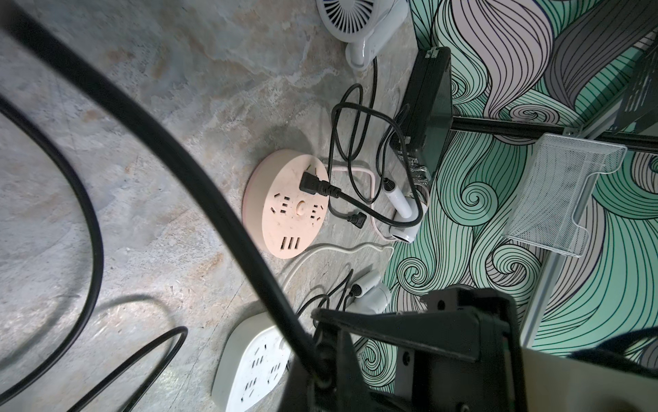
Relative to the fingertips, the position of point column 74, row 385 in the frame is lower.
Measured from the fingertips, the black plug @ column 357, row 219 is 34.1cm away.
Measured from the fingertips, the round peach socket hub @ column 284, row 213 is 14.8cm away.
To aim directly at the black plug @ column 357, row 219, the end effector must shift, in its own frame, down.
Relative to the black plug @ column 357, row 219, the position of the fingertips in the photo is lower.
